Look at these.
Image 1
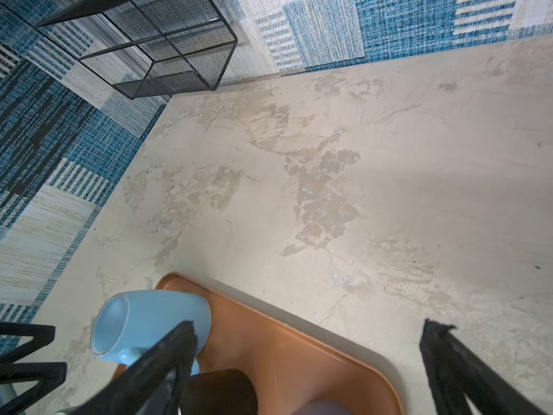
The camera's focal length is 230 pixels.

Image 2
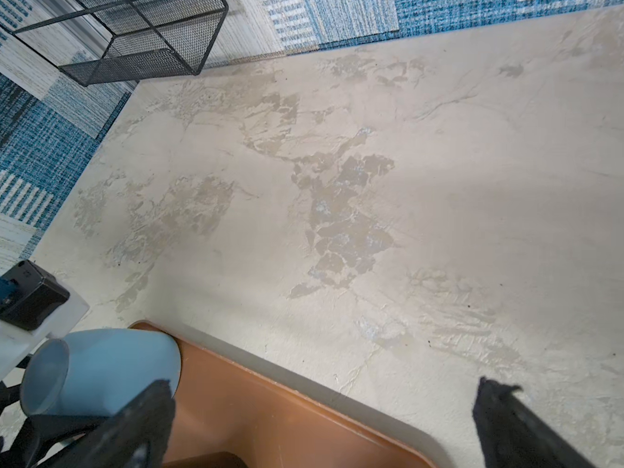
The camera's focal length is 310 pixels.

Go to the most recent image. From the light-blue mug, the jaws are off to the right as seen in the photo.
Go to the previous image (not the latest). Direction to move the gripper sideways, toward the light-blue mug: left.
